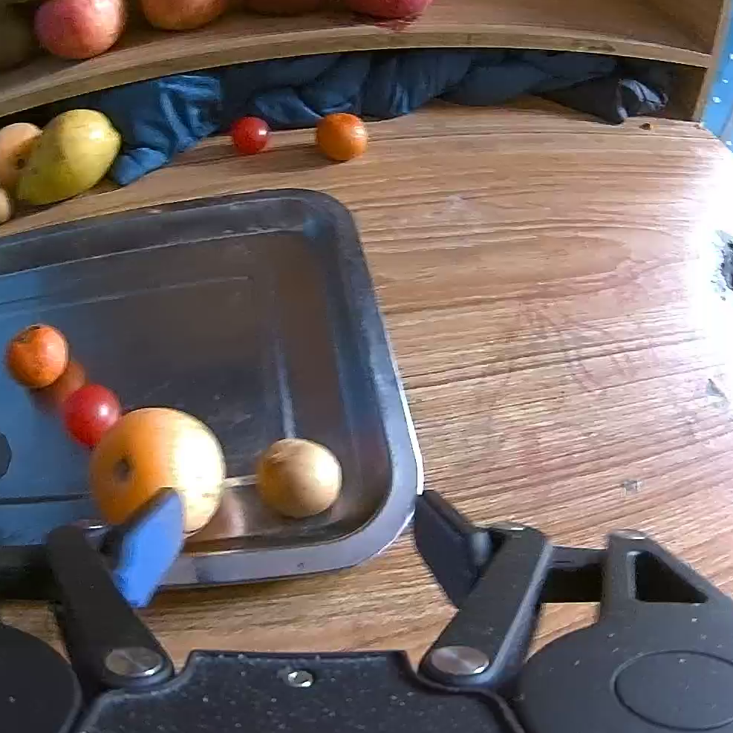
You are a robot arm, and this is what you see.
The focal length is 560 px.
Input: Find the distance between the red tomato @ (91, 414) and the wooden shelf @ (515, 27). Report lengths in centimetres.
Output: My estimate is 35.3cm.
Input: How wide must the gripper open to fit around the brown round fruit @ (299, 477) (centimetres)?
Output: Somewhere near 3.1cm.
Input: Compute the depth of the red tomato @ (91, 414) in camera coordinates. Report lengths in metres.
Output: Close to 0.208m.
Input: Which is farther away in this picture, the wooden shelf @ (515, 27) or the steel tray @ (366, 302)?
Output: The farther one is the wooden shelf.
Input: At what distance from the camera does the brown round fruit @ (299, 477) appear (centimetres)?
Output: Its depth is about 18.2cm.
